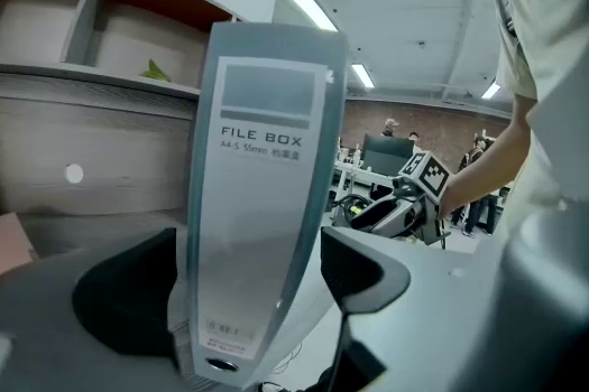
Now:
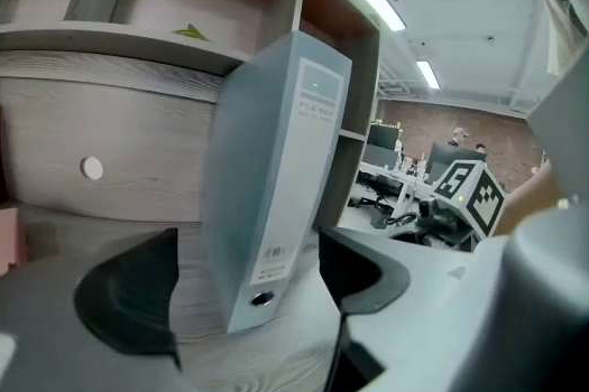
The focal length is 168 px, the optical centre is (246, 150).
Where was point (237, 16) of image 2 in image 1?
[185, 48]
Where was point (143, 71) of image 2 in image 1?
[115, 95]
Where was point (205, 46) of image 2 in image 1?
[165, 84]
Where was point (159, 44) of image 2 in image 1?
[134, 82]
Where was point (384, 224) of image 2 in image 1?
[329, 207]
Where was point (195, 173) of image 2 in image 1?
[158, 171]
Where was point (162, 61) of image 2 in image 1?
[130, 88]
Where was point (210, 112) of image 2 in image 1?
[166, 124]
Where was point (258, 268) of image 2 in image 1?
[206, 212]
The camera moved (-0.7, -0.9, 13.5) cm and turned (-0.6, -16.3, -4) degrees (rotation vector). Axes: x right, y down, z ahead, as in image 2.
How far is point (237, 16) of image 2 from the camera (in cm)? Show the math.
Match in image 1: (185, 48)
Lens distortion: too large to triangulate
Estimated depth: about 30.3 cm
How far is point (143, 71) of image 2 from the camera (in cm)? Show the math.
Match in image 1: (115, 95)
Lens distortion: too large to triangulate
Estimated depth: about 25.1 cm
